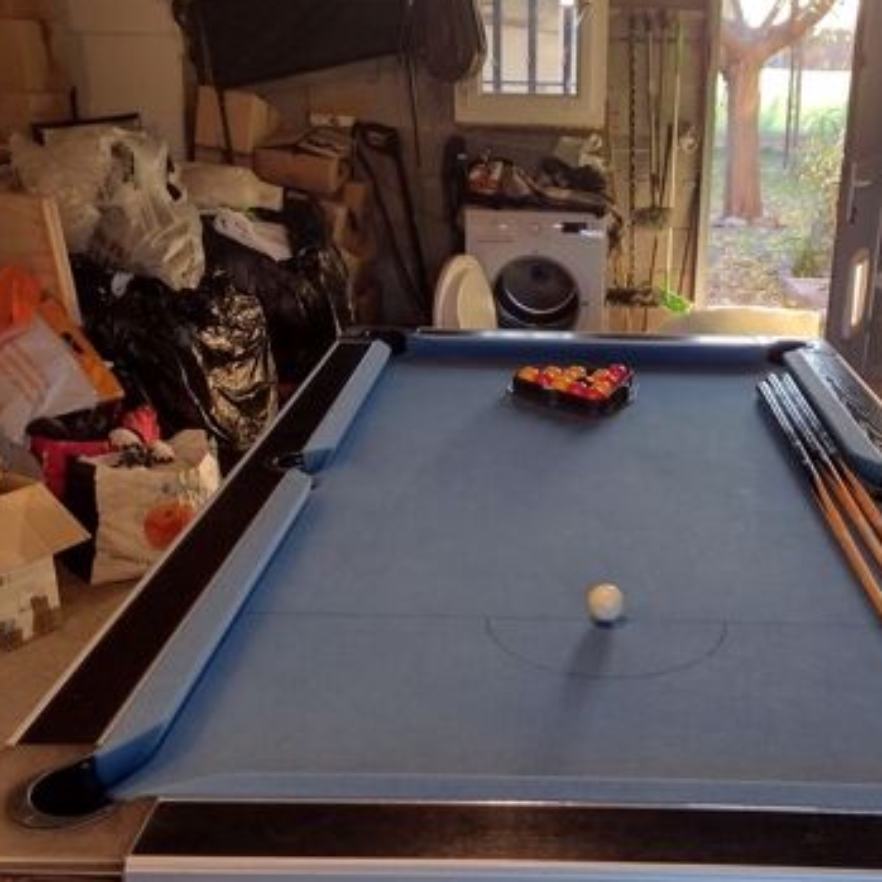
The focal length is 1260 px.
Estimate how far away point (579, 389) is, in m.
2.73
